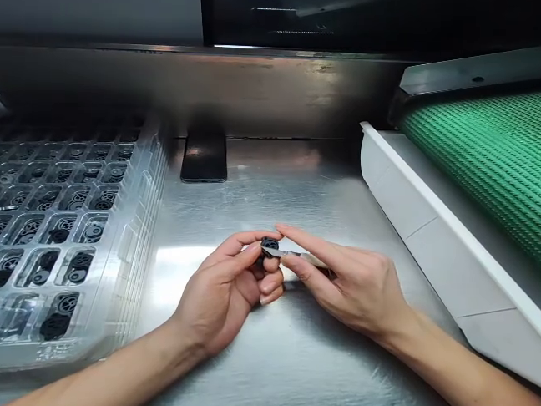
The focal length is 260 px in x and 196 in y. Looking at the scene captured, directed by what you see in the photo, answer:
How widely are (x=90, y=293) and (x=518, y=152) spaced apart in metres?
0.46

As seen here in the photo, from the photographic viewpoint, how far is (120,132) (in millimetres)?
382

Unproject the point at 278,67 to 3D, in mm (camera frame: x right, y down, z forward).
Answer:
(13, -284, 383)

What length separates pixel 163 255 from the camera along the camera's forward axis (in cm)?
35.3

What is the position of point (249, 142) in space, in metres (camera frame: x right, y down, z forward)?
(-0.045, -0.170, 0.528)

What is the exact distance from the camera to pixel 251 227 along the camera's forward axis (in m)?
0.39

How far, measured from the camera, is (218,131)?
21.22 inches

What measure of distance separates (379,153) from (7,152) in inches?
21.92

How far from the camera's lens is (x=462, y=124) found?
1.098ft

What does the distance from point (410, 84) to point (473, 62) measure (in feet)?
0.31

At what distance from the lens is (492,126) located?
32.3cm

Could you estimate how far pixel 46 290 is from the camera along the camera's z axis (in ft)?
0.79

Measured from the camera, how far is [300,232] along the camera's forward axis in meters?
0.28

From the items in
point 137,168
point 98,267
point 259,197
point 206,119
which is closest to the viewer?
point 98,267

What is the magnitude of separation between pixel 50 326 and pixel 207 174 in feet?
1.04

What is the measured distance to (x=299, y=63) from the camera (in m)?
0.38

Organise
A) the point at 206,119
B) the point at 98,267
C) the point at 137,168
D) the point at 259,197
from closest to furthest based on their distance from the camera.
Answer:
the point at 98,267 → the point at 137,168 → the point at 259,197 → the point at 206,119

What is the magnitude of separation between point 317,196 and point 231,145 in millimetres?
220

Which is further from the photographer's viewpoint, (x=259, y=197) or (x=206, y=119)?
(x=206, y=119)

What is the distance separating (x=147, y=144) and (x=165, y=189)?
9.9 centimetres

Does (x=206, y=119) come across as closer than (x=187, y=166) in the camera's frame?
No

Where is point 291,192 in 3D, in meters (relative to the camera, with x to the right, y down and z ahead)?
(0.034, -0.027, 0.452)
